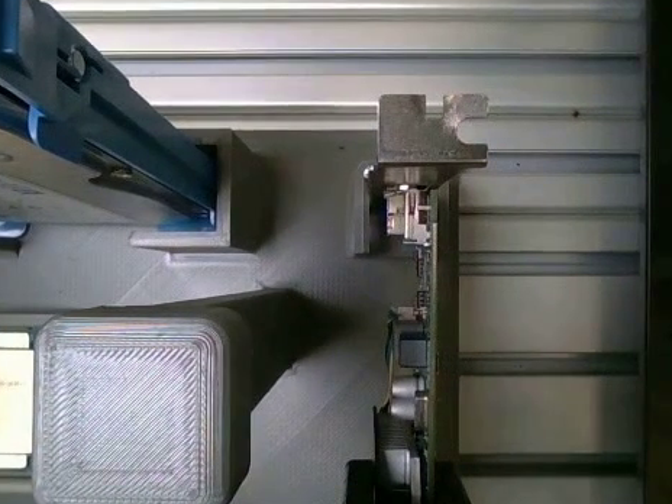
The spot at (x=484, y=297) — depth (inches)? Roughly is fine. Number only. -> 9
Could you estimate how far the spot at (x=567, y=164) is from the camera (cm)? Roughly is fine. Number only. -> 22
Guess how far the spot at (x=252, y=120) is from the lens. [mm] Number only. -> 229
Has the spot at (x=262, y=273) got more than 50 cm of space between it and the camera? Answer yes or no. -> no
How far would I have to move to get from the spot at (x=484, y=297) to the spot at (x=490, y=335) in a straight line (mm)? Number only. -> 15
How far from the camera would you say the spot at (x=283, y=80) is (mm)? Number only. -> 229
